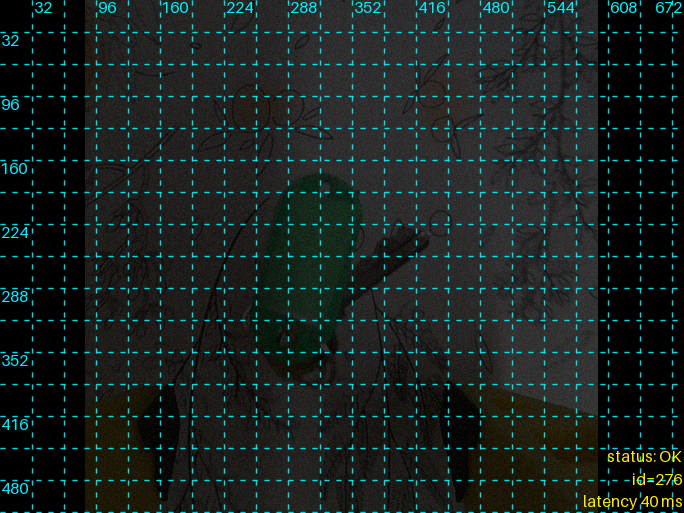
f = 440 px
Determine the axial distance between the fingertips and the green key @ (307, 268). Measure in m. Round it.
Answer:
I'd say 0.03 meters.
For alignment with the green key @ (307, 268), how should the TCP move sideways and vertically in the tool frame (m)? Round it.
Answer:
The offset is 0.00 meters to the left and 0.02 meters up.
